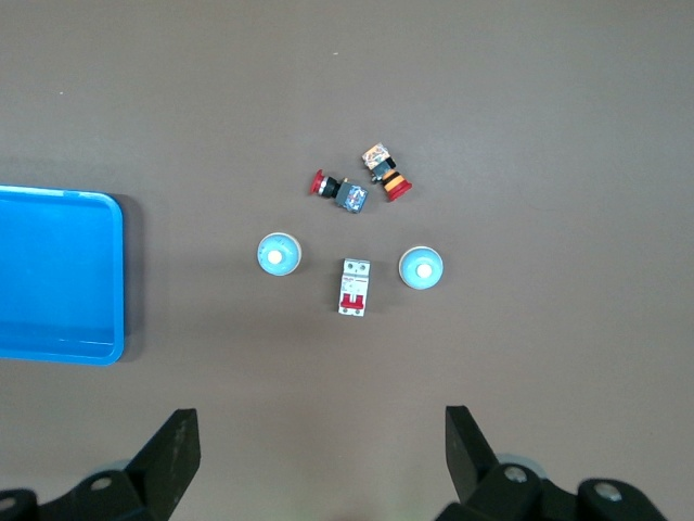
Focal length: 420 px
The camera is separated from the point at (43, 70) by 61 cm.
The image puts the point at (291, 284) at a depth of 64 cm.
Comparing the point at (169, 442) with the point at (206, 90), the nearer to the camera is the point at (169, 442).
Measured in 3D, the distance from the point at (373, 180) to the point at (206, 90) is 27 cm.
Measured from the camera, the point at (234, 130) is 61 cm away.
